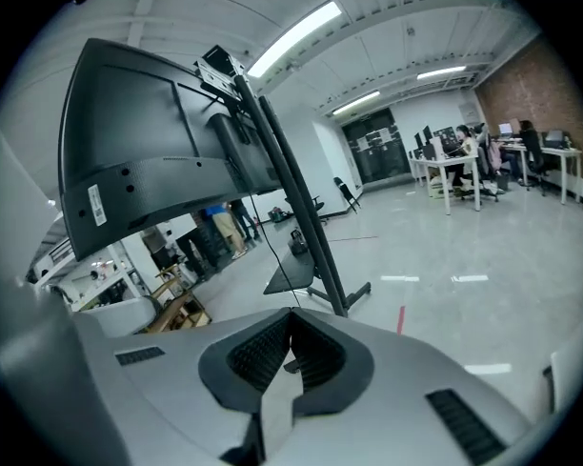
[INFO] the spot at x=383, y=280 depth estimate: 112.5 cm
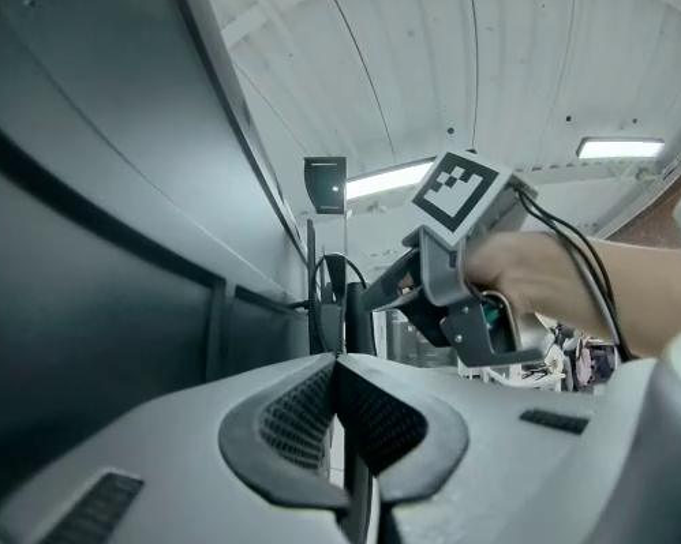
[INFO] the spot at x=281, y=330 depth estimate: 28.0 cm
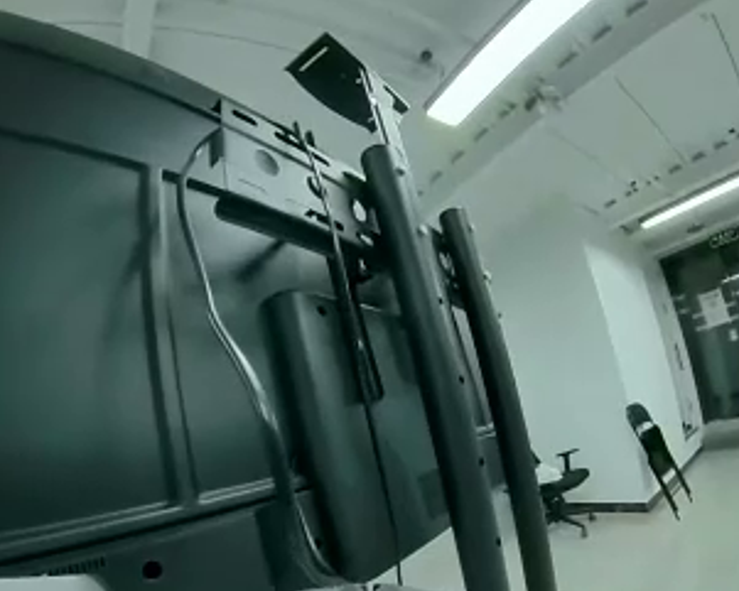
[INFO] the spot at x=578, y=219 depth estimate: 333.5 cm
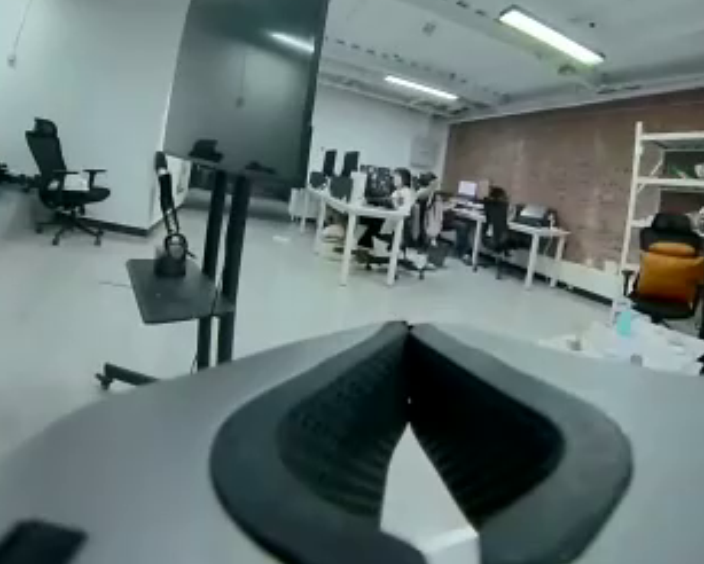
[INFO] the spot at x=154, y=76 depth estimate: 303.4 cm
